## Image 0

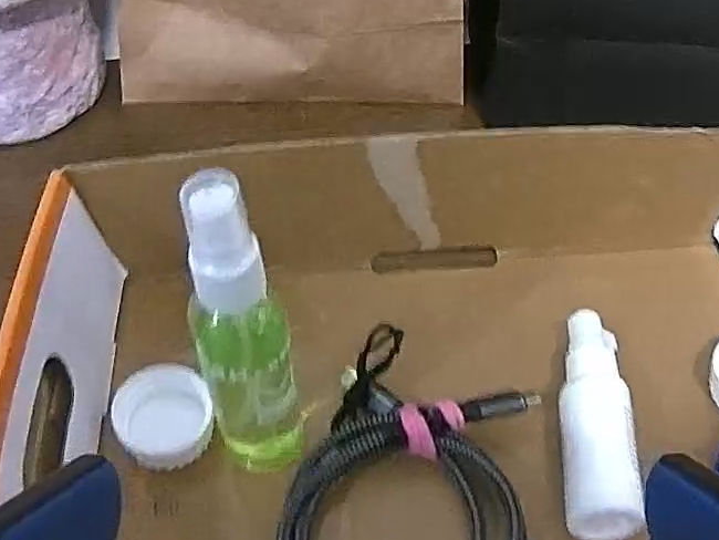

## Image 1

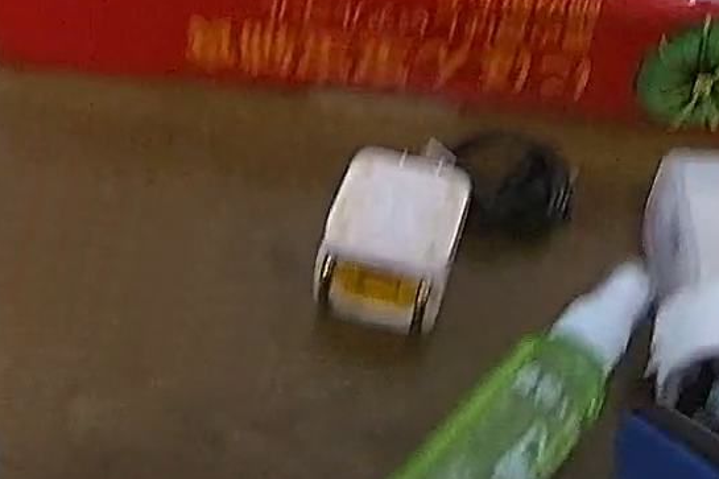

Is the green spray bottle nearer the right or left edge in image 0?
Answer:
left
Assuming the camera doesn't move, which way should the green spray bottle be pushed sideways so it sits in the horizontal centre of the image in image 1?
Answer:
left
